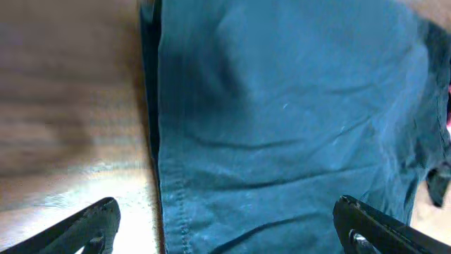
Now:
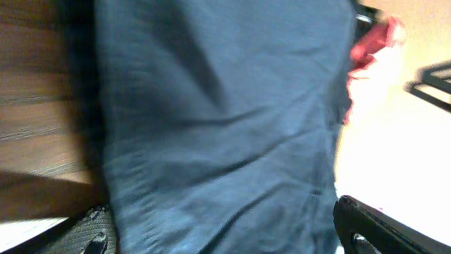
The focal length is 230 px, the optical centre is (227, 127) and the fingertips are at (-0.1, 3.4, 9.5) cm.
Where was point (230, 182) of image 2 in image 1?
[253, 197]
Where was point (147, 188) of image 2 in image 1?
[182, 184]
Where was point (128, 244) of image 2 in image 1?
[166, 219]
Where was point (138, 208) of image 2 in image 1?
[175, 196]
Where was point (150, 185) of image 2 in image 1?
[184, 182]
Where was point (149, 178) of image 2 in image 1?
[184, 178]
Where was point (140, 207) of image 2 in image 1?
[176, 195]
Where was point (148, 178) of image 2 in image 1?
[184, 178]
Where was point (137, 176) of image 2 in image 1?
[177, 174]
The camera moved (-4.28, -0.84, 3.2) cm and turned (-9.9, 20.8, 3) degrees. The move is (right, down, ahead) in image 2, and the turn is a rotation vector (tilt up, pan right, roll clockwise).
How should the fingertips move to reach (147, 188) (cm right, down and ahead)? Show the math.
In image 1: (182, 184)
Lens distortion: small
Corrected for the turn = (182, 184) rotated by (9.9, -20.8, -3) degrees = (90, 153)
Shift in x = 90 - 147 = -57 px
Pixels from centre = 90 - 227 = -137 px
Depth = (focal length * move right - pixels from centre * move ahead) / shift = (230 * (-4.28) - (-137) * 3.2) / (-57) = (-984.4 - (-438.4)) / (-57) = -546 / (-57) = 9.6 cm
Right of the camera = (x - centre x) * depth / focal length = (147 - 227) * 9.6 / 230 = -3.3 cm
Down from the camera = (y - centre y) * depth / focal length = (188 - 127) * 9.6 / 230 = 2.5 cm
From the fingertips = (right, down, depth) - fingertips = (-3.3, 2.5, 9.6) - (-0.1, 3.4, 9.5) = (-3.2, -0.9, 0.1) cm
Between the fingers? maybe
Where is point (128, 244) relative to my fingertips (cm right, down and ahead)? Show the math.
In image 1: (166, 219)
Lens distortion: small
Corrected for the turn = (166, 219) rotated by (9.9, -20.8, -3) degrees = (74, 193)
Shift in x = 74 - 128 = -54 px
Pixels from centre = 74 - 227 = -153 px
Depth = (focal length * move right - pixels from centre * move ahead) / shift = (230 * (-4.28) - (-153) * 3.2) / (-54) = (-984.4 - (-489.6)) / (-54) = -494.8 / (-54) = 9.2 cm
Right of the camera = (x - centre x) * depth / focal length = (128 - 227) * 9.2 / 230 = -4.0 cm
Down from the camera = (y - centre y) * depth / focal length = (244 - 127) * 9.2 / 230 = 4.7 cm
From the fingertips = (right, down, depth) - fingertips = (-4.0, 4.7, 9.2) - (-0.1, 3.4, 9.5) = (-3.9, 1.3, -0.3) cm
Between the fingers? maybe
